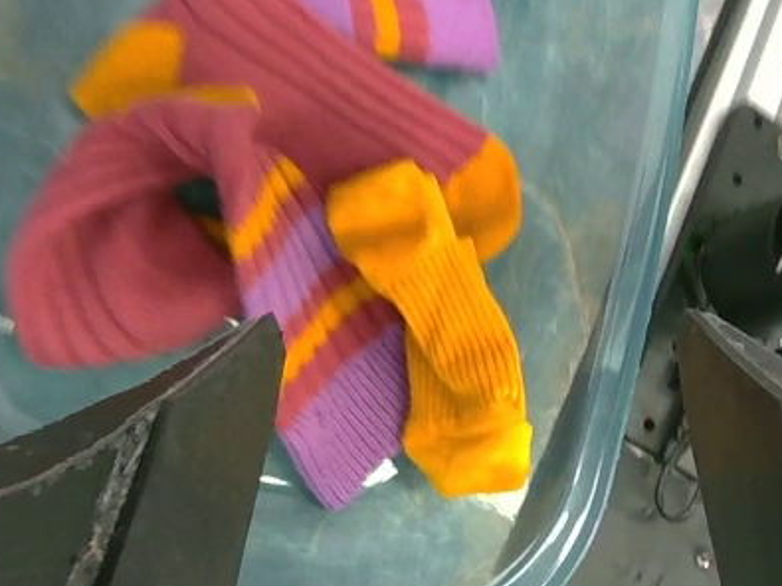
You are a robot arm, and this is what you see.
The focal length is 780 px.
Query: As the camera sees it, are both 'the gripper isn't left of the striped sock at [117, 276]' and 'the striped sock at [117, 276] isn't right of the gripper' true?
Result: Yes
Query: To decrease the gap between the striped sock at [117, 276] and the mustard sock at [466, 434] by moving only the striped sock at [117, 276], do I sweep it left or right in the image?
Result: Right
